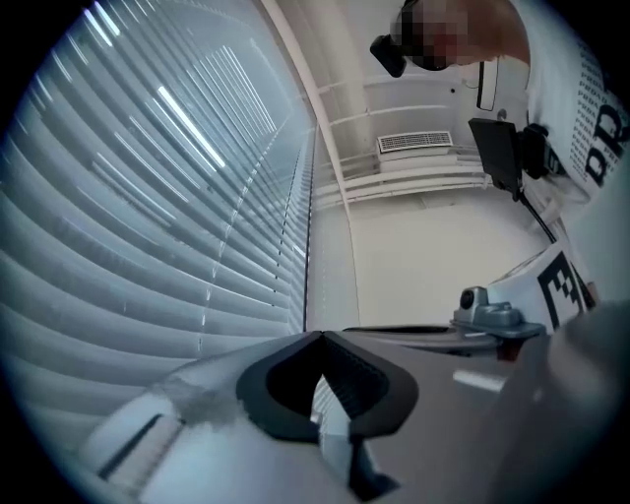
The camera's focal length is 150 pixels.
When you look at this photo, can you tell me which of the two, the spot at pixel column 395, row 221 or the spot at pixel column 220, row 283, is positioned farther away from the camera that took it? The spot at pixel column 395, row 221.
How far does the camera sit from the spot at pixel column 396, row 273? A rough figure will do. 159 centimeters.
Let me know whether the spot at pixel column 441, row 253 is farther from the camera than 70 centimeters. (yes/no) Yes.
What's the camera's distance to the spot at pixel column 221, row 294? A rough figure will do. 13 centimeters.
Range to the spot at pixel column 373, row 163? A rough figure will do. 192 centimeters.
What's the 3D distance the spot at pixel column 436, row 251 to the spot at pixel column 220, row 283? A rough figure will do. 214 centimeters.
depth of the spot at pixel column 436, row 251
A rough figure will do. 157 centimeters.
